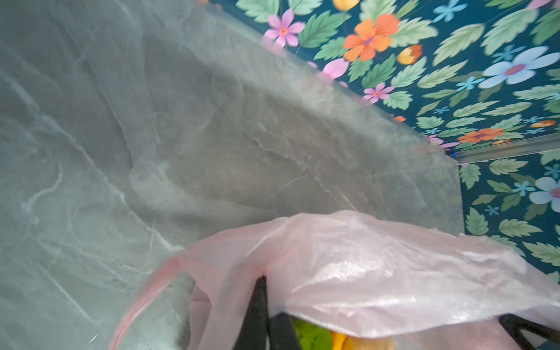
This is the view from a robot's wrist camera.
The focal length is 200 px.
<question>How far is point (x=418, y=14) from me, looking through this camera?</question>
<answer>About 274 mm</answer>
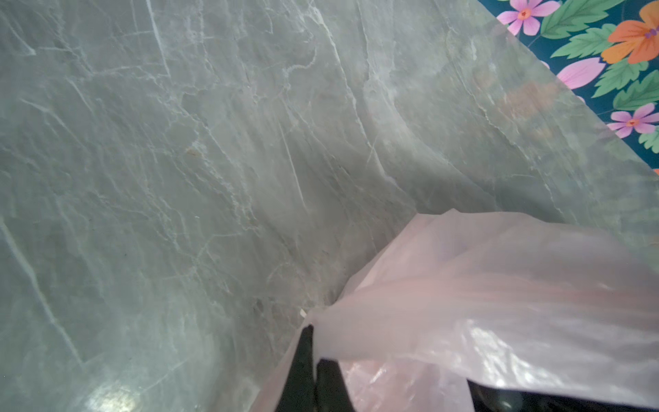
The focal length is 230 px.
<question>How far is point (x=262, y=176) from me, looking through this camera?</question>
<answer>About 165 mm</answer>
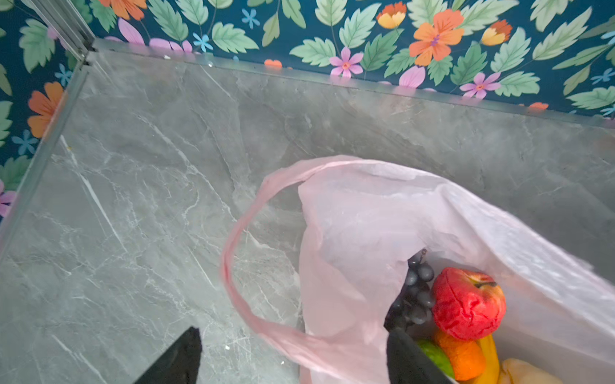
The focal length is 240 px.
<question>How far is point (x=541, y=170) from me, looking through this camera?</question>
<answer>About 427 mm</answer>
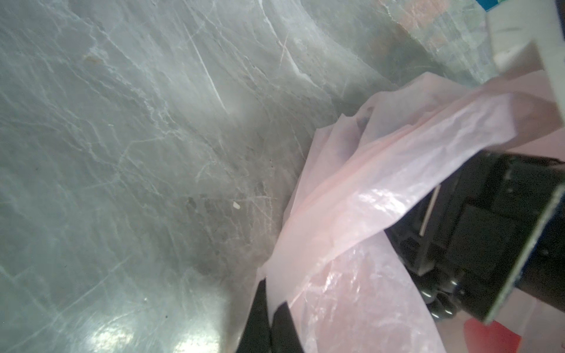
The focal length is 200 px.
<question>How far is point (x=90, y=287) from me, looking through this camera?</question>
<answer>About 110 mm</answer>
